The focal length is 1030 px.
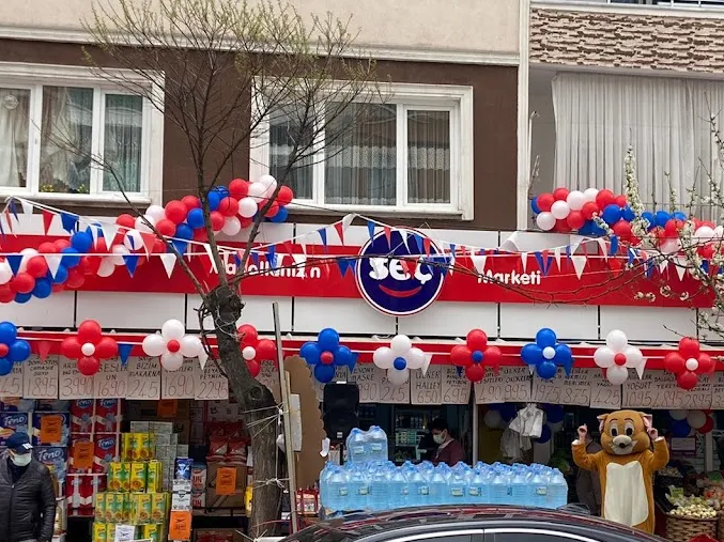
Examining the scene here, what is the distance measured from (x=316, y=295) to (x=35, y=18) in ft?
15.7

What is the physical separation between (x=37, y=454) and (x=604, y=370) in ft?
22.5

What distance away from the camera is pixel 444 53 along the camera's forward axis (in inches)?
513

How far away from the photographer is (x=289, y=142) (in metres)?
13.0

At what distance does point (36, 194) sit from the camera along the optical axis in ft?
41.4

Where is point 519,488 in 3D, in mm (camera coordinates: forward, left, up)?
(9465, -1469, -2028)

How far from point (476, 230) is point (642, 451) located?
11.2 ft

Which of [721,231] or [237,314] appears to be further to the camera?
[721,231]

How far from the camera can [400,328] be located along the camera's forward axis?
12.2 m

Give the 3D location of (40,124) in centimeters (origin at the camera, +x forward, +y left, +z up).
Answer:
(1287, 395, 180)

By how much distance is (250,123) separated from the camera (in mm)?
12121

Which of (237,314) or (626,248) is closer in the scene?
(237,314)

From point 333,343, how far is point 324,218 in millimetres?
2024

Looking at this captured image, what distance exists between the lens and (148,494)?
1204 centimetres

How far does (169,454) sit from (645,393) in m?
5.90

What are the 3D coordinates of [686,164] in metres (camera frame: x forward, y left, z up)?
(13.65, -4.33, 1.43)

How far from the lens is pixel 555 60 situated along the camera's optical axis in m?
13.3

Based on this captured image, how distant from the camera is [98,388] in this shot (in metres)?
12.0

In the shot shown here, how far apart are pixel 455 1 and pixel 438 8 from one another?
8.9 inches

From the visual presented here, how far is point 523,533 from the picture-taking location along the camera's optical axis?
5.32 metres

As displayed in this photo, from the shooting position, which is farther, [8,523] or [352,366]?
[352,366]
